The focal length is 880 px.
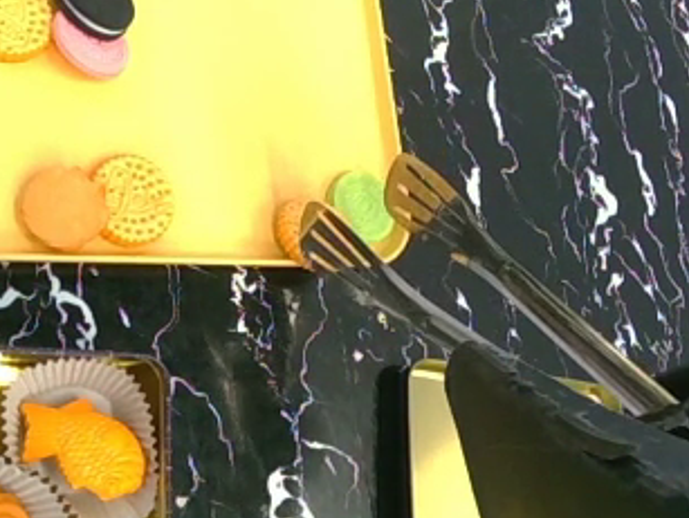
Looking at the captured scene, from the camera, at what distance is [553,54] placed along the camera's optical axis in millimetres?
678

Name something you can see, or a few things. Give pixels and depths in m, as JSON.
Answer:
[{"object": "green cookie", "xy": [362, 202], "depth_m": 0.526}, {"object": "orange cookie", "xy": [290, 225], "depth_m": 0.484}]

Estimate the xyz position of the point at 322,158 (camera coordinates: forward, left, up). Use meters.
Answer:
(0.527, 0.015, 0.060)

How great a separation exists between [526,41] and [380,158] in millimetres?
185

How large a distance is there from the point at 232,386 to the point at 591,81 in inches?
15.63

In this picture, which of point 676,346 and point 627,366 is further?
point 676,346

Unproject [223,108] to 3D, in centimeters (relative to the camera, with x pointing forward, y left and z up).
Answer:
(49.4, 6.9, 8.6)

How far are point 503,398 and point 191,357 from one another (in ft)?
1.096

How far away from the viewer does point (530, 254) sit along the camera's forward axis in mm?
613

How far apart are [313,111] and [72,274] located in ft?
0.611

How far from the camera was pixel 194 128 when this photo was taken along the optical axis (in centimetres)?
47.9

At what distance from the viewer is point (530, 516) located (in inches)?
4.80

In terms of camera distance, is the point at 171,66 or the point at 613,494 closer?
the point at 613,494

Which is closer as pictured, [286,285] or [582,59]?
[286,285]

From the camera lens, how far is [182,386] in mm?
442

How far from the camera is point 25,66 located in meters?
0.428

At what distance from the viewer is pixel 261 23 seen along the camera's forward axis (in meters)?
0.524

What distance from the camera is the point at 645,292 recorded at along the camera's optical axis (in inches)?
26.47
